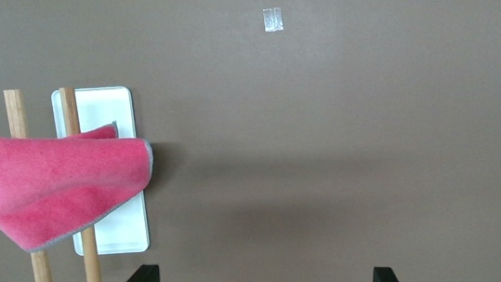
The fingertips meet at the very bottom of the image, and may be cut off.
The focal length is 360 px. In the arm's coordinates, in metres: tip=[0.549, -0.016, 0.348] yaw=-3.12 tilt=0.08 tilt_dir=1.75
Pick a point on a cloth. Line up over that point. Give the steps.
Cloth: pixel (65, 184)
Where the gripper would land: (280, 139)
Error right in the picture ≈ -0.229 m
Error up in the picture ≈ -0.020 m
Picture right, in the arm's axes = (cos(yaw), sin(yaw)) = (cos(-3.12), sin(-3.12)) = (-1.000, -0.022)
Picture up, in the arm's axes = (-sin(yaw), cos(yaw)) = (0.022, -1.000)
Move = error right × picture right + error up × picture up = -0.229 × (-1.000, -0.022) + (-0.020) × (0.022, -1.000) = (0.229, 0.025) m
Target = tip + move = (0.549, -0.016) + (0.229, 0.025) = (0.778, 0.009) m
Length of the move = √(0.229² + 0.025²) = 0.230 m
Lined up to begin with (within 0.02 m)? 0.230 ≥ 0.02, so no
